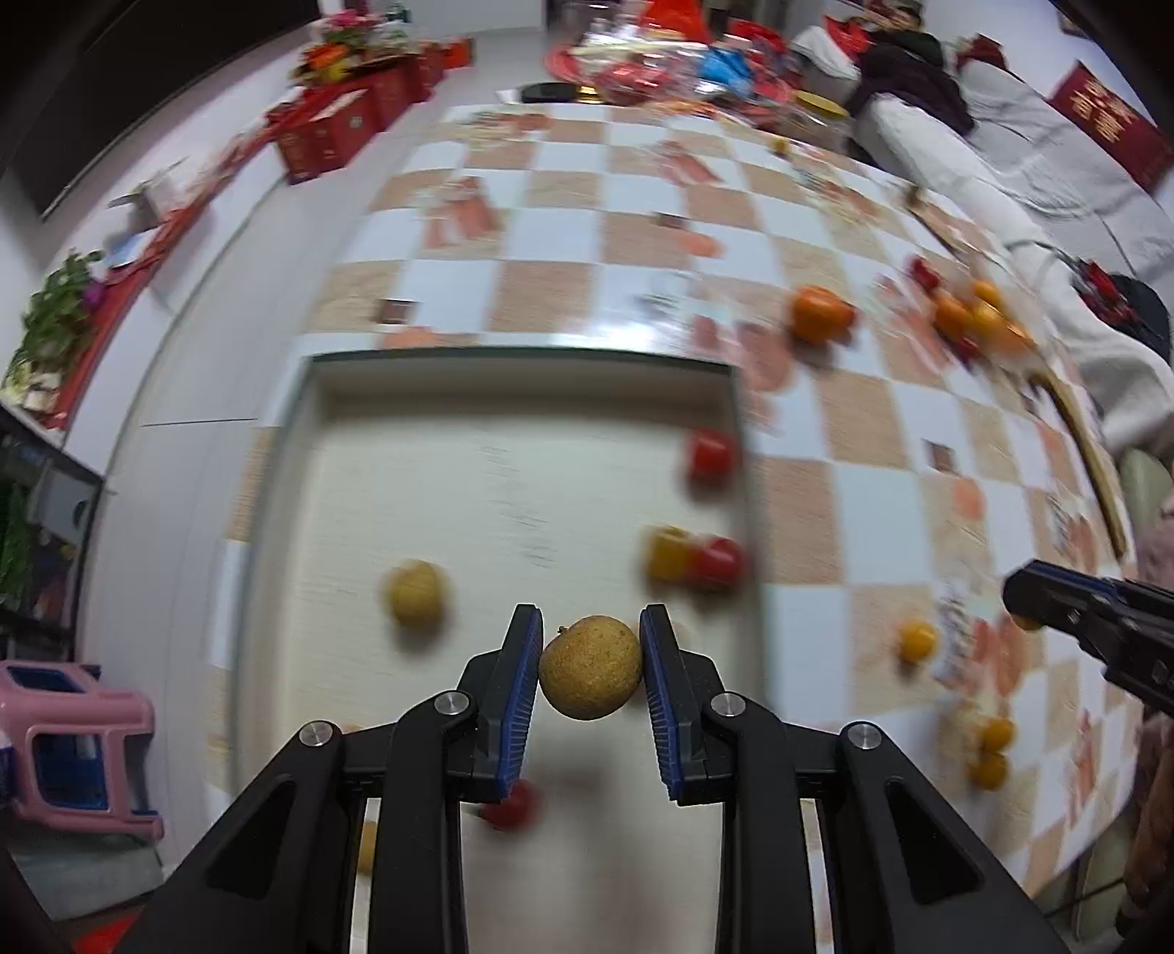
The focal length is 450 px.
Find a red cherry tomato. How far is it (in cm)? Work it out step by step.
Pixel: (711, 452)
Edges: (711, 430), (711, 482)
Span in the image = 482 − 430 = 52 px
Physical span ≈ 2.3 cm
Depth = focal length × physical span ÷ span in the image = 450 × 2.3 ÷ 52 = 19.9 cm
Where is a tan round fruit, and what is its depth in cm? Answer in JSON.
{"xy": [588, 671], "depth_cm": 9.8}
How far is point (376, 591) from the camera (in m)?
0.177
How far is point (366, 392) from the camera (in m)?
0.207
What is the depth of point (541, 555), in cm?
18.6
